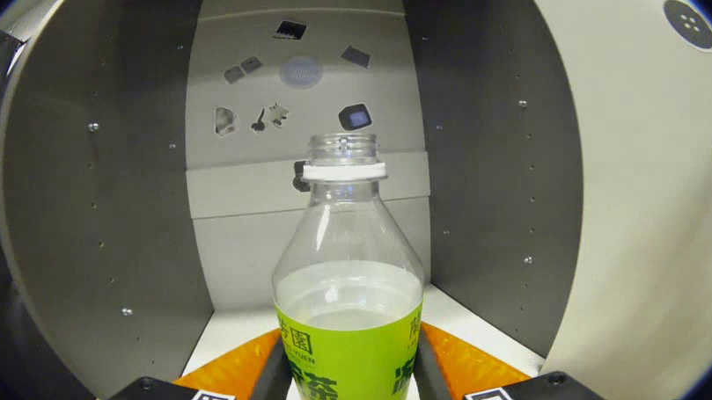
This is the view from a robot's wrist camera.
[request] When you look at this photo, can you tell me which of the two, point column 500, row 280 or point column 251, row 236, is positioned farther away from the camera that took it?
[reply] Point column 251, row 236
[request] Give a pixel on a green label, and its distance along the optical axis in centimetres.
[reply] column 352, row 373, 8.7 centimetres
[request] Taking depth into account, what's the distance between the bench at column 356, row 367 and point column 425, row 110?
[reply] No bench in this image
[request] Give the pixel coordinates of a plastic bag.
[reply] Not found
